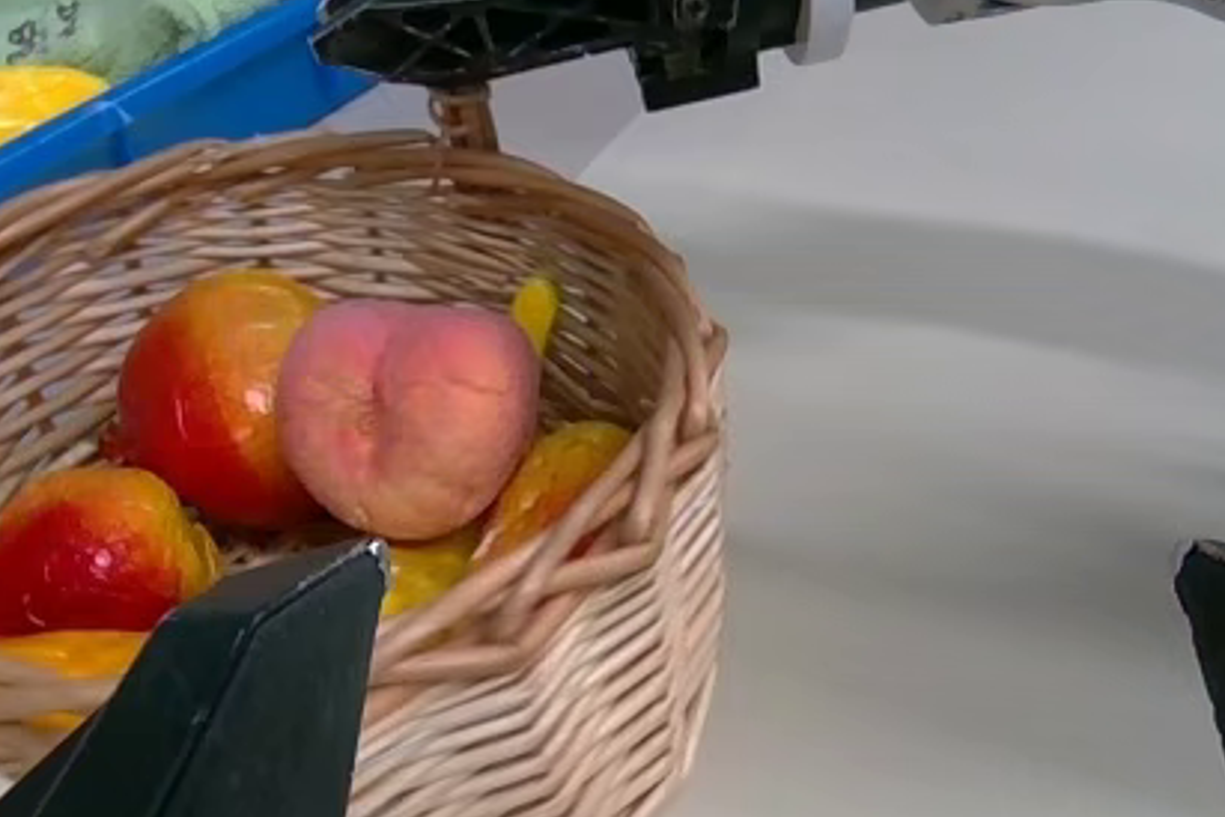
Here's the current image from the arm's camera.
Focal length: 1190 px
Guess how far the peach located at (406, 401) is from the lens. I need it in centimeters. 26.4 cm
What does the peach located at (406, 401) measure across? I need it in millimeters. 60 mm
